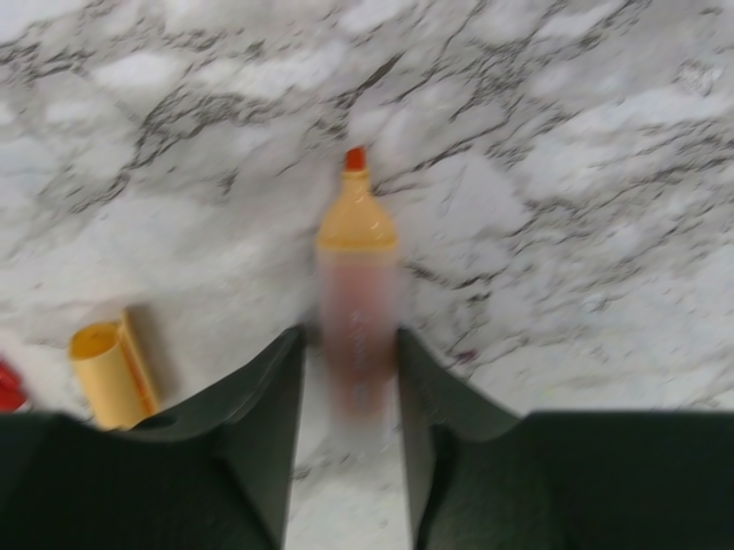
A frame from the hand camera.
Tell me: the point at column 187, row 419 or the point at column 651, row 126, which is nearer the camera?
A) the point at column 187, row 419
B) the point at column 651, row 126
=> A
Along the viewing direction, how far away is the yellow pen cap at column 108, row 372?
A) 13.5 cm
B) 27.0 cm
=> A
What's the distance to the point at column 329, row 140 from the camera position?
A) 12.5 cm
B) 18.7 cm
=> A
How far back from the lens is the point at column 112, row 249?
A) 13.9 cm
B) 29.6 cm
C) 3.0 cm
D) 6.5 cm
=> A
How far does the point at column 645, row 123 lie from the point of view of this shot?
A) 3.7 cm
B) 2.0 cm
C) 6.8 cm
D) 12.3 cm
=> D
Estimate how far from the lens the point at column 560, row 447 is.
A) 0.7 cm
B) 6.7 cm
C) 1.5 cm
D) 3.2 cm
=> D
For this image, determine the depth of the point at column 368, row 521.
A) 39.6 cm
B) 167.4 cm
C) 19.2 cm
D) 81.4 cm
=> C
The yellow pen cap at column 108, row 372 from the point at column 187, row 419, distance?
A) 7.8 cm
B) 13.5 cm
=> A
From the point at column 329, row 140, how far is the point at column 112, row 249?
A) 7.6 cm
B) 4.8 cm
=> A
